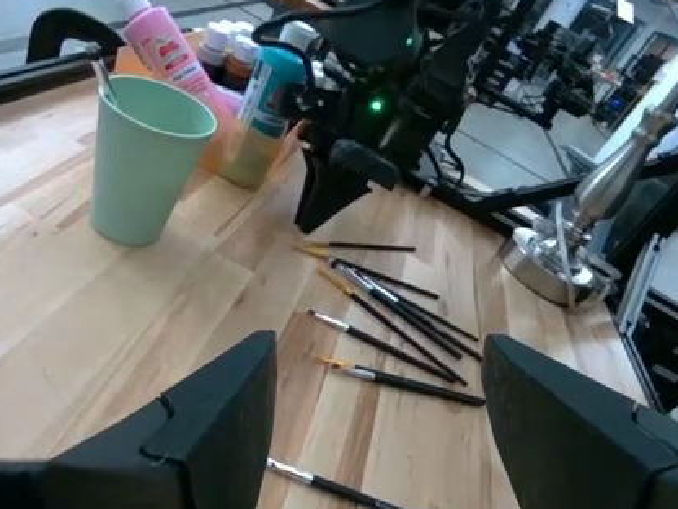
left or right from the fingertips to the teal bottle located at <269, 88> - left
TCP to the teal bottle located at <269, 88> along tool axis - 42.7 cm
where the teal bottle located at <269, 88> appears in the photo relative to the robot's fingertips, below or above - above
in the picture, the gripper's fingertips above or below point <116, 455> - above
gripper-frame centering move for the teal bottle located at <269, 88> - left 7.1 cm, then up 5.0 cm
